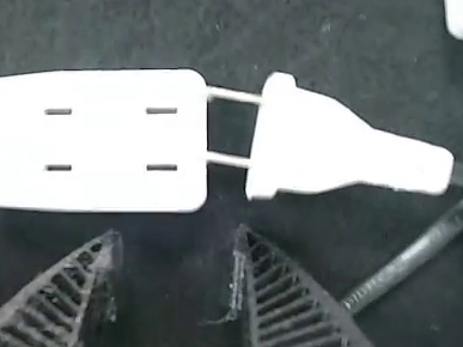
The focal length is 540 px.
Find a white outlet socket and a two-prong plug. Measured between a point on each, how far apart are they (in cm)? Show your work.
White outlet socket: at (87, 141), depth: about 11.6 cm
Two-prong plug: at (335, 151), depth: about 11.5 cm
Gap in the image plane: about 5.3 cm
Depth gap = 11.6 - 11.5 = 0.1 cm
Total distance = sqrt(gap in the image plane^2 + depth gap^2) = sqrt(5.3^2 + 0.1^2) = 5.3 cm
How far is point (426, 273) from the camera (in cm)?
12.8
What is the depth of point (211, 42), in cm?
13.6
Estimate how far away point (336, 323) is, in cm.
9.5
